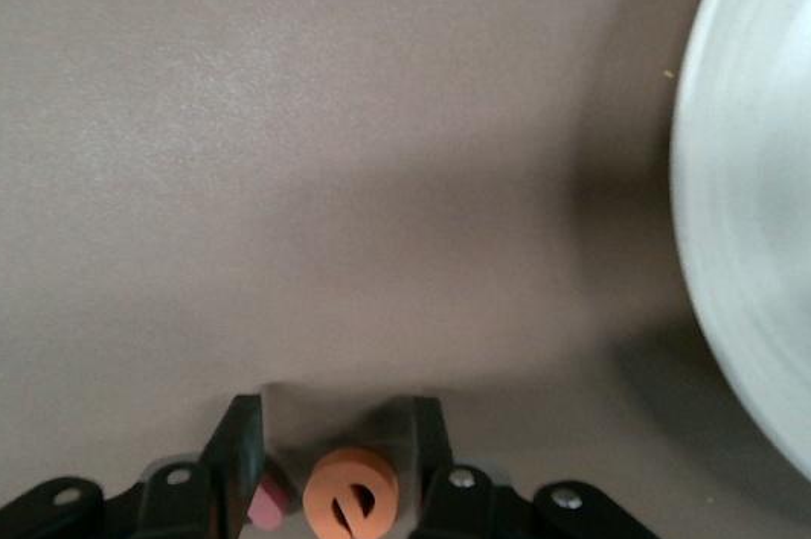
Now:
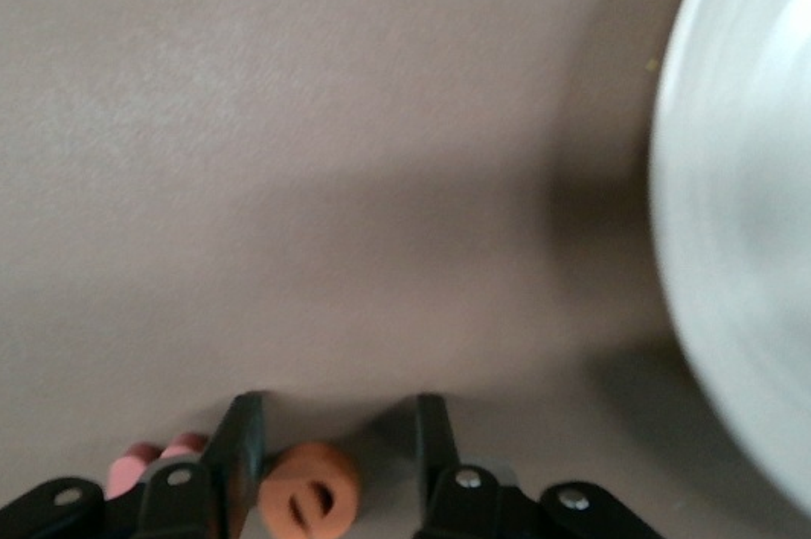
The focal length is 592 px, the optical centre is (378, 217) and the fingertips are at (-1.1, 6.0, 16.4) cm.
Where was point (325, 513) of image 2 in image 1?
[366, 514]
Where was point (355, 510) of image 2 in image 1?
[395, 510]
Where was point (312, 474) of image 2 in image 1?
[352, 476]
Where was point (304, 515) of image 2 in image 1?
[346, 515]
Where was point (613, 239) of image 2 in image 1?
[636, 231]
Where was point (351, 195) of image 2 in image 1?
[370, 190]
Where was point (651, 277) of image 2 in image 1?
[673, 268]
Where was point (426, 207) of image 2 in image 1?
[446, 201]
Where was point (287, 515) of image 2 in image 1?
[331, 516]
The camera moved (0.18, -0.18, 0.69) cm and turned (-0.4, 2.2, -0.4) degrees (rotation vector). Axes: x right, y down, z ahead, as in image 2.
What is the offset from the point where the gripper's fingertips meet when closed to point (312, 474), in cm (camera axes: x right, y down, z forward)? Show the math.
Same point in image 1: (352, 476)
Lens distortion: too large to triangulate
Estimated depth ≈ 14.9 cm
Right of the camera = (x - centre x) · depth / focal length = (312 - 378) · 14.9 / 592 = -1.7 cm
Down from the camera = (y - centre y) · depth / focal length = (474 - 217) · 14.9 / 592 = 6.5 cm
From the fingertips = (right, down, depth) - fingertips = (-1.7, 6.5, 14.9) - (-1.1, 6.0, 16.4) = (-0.6, 0.5, -1.5) cm
Between the fingers? yes
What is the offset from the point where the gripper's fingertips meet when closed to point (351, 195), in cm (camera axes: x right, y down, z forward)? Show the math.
Same point in image 1: (370, 190)
Lens distortion: small
With the camera's turn undone = (370, 190) rotated by (0.4, -2.2, 0.4) degrees = (347, 186)
Parallax in y = 186 - 195 = -9 px, too small to triangulate
Estimated depth ≈ 15.0 cm
Right of the camera = (x - centre x) · depth / focal length = (351 - 378) · 15.0 / 592 = -0.7 cm
Down from the camera = (y - centre y) · depth / focal length = (195 - 217) · 15.0 / 592 = -0.6 cm
From the fingertips = (right, down, depth) - fingertips = (-0.7, -0.6, 15.0) - (-1.1, 6.0, 16.4) = (0.4, -6.6, -1.4) cm
Between the fingers? no
